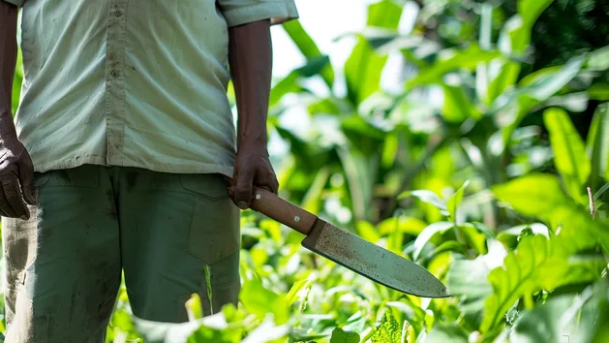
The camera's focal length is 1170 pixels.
- the machete width (real): 0.07m.
- the machete length: 0.46m.
